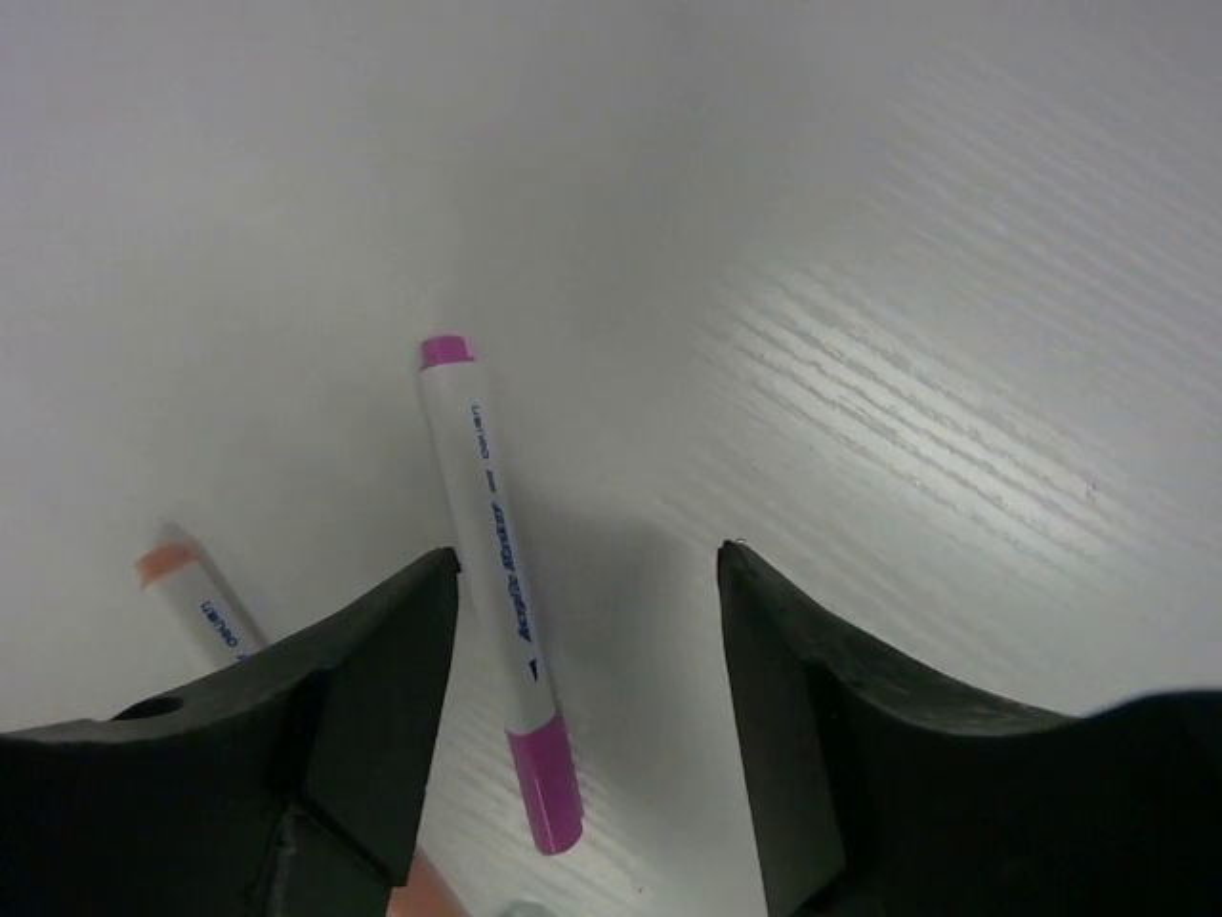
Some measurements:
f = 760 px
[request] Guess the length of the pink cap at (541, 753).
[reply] Approx. 2.9 cm
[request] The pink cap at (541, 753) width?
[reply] Approx. 1.3 cm
